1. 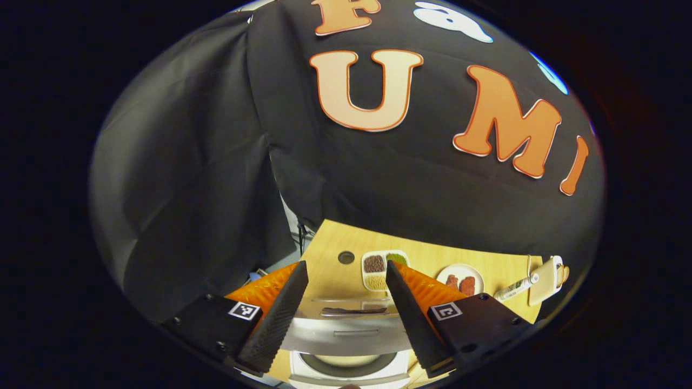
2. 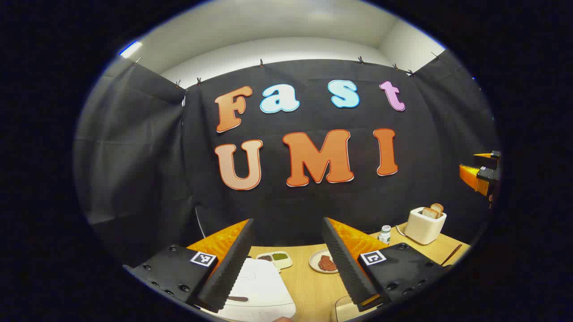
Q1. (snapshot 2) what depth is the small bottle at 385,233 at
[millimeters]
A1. Approx. 365 mm.

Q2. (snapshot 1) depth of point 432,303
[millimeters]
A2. Approx. 74 mm.

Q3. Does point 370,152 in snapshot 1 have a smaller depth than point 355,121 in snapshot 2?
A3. Yep.

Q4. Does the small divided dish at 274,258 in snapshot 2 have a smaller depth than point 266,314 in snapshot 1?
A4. Nope.

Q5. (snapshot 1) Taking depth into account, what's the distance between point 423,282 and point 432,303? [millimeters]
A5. Approx. 28 mm.

